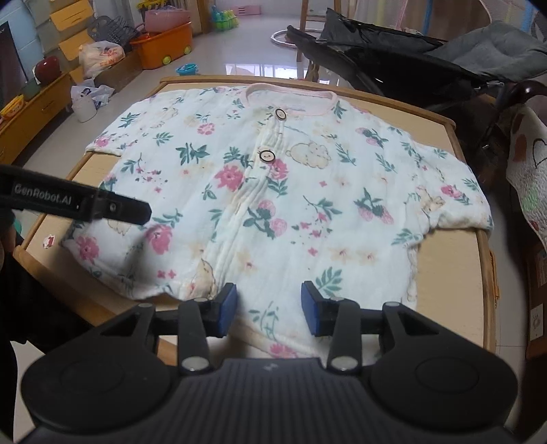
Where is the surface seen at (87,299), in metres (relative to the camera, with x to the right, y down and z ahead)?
(-0.151, 0.057, 0.164)

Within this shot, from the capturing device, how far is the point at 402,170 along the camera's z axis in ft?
0.75

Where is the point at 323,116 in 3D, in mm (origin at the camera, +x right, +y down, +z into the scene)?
(64, -136, 281)

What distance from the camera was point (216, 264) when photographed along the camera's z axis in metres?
0.17

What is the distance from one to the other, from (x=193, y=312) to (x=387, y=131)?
286mm

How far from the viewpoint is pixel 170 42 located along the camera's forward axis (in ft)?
5.03

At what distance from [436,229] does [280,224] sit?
144mm

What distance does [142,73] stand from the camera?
62.86 inches

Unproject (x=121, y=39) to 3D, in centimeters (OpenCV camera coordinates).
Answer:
(-120.0, -153.9, 134.1)

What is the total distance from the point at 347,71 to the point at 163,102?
478 millimetres

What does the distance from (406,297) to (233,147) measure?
0.21 m

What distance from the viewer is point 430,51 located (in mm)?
661

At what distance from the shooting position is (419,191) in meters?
0.21

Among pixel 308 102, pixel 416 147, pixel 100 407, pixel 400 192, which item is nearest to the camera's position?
pixel 100 407

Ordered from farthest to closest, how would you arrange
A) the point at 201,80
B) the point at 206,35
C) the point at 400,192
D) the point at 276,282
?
the point at 206,35 → the point at 201,80 → the point at 400,192 → the point at 276,282

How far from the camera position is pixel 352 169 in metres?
0.23

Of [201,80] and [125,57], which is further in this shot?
[125,57]

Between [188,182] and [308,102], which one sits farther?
[308,102]

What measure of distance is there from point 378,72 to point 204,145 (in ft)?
1.73

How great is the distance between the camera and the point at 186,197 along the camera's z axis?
21.6 cm

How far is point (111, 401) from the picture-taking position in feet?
0.12

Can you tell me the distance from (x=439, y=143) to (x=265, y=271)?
284mm

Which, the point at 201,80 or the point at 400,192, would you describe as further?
the point at 201,80
